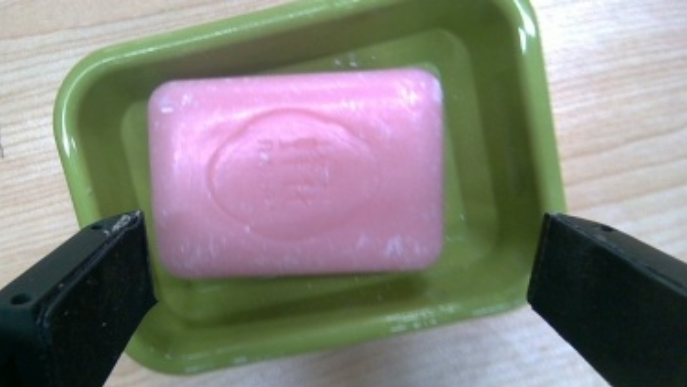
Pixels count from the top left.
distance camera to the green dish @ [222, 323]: 12 centimeters
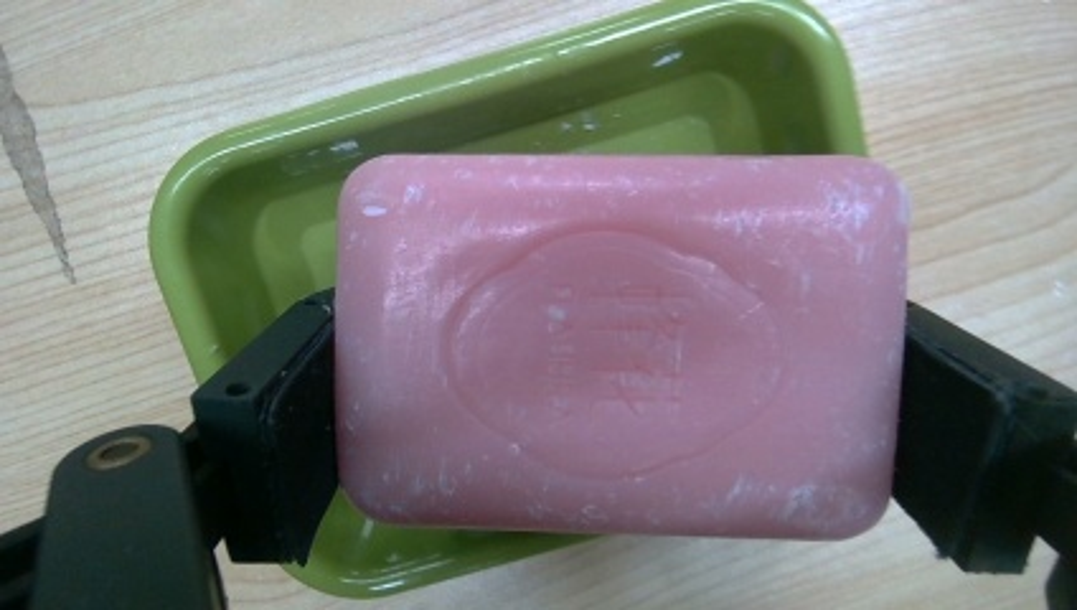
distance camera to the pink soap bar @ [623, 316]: 7 centimeters
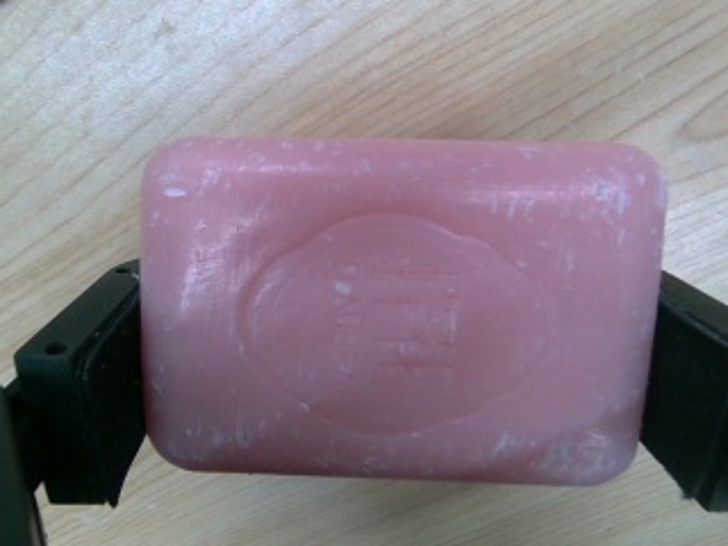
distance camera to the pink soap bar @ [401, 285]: 7 centimeters
